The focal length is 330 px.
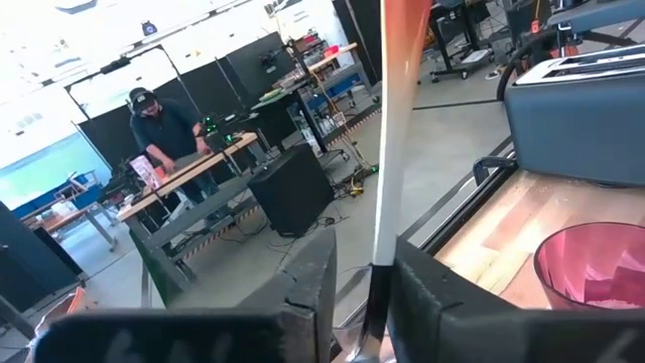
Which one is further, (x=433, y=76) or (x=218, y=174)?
(x=433, y=76)

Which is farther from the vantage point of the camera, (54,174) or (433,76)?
(433,76)

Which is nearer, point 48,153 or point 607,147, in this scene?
point 607,147

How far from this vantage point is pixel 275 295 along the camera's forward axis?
0.063 m

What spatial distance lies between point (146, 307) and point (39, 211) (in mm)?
2317

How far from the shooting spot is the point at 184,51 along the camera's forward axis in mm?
3914

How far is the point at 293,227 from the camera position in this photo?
2602 mm

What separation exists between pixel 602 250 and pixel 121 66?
4376mm

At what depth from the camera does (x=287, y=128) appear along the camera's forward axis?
3.801 meters

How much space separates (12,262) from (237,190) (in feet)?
10.142

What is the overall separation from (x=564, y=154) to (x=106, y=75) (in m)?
4.413

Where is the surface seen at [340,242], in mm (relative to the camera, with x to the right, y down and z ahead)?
(103, 407, 2310)

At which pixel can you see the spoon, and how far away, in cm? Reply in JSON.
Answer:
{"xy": [390, 151], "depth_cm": 8.6}

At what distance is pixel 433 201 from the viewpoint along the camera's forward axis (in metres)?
2.275

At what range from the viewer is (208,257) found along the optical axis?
3.126 meters

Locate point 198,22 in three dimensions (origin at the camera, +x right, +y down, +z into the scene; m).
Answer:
(-1.553, -1.973, 3.945)

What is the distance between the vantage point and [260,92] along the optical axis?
3119 mm

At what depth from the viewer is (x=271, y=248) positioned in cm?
270.1
